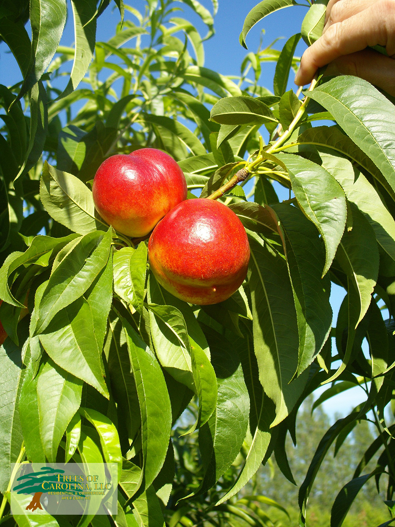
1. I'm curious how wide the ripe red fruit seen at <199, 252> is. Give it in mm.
Around 66 mm across.
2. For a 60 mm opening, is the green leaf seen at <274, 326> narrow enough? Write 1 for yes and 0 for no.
1
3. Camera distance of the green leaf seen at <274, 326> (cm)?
Maybe 39.9 cm.
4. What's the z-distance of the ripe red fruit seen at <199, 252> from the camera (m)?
Somewhere near 0.361 m.
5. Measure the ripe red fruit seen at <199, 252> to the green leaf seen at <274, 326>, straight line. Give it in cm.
I get 8.2 cm.
